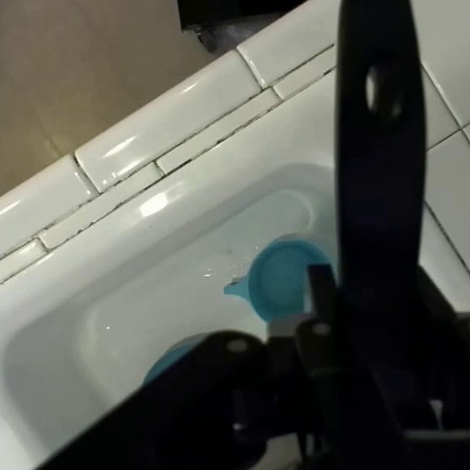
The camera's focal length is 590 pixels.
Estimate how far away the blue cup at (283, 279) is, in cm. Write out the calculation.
Real span ≈ 9.6 cm
Opposite edges: (253, 310), (317, 246)
Span in the image = √((317 - 253)² + (310 - 246)²) = 91 px
Distance = focal length × real span / span in the image = 590 × 9.6 / 91 = 62.2 cm
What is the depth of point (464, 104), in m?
0.47
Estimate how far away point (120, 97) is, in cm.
141.0
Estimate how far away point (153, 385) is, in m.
0.11
